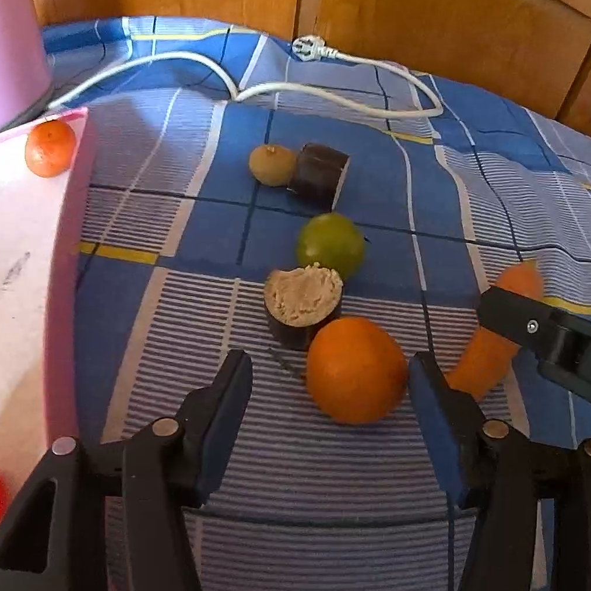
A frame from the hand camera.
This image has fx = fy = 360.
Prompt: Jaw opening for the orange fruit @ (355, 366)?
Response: Around 3.6 centimeters

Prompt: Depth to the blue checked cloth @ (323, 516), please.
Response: Around 10.4 centimeters

